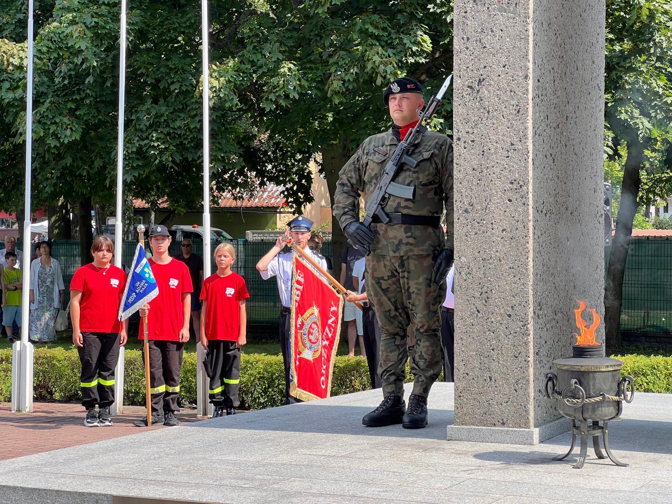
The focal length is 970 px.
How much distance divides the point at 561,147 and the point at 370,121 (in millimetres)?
9605

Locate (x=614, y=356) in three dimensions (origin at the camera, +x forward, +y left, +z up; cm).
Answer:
(1575, -453, -170)

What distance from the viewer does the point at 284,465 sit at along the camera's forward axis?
496 cm

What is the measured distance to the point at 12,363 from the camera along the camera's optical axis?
11602mm

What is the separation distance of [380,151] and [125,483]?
263cm

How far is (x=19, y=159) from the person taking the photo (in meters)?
18.7

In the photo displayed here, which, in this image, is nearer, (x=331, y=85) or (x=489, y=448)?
(x=489, y=448)

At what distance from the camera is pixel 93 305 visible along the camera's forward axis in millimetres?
9492

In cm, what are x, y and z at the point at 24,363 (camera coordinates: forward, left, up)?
(1155, 372, -133)

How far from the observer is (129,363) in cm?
1245

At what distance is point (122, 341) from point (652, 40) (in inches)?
375

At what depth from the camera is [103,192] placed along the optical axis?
63.7ft

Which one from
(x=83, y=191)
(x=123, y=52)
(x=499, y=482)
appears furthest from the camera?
(x=83, y=191)

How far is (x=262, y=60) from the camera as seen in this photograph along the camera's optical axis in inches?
577

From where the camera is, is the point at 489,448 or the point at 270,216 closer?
the point at 489,448

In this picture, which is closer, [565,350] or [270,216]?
[565,350]

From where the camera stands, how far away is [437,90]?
1445cm

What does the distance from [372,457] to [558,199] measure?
6.20 feet

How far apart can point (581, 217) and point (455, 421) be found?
156 centimetres

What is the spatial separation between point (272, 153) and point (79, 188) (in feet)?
14.1

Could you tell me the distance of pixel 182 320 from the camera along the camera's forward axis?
988 centimetres

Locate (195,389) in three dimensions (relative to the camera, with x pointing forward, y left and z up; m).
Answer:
(12.19, 1.77, -1.74)

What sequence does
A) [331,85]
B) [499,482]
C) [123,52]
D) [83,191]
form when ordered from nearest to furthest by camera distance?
1. [499,482]
2. [123,52]
3. [331,85]
4. [83,191]
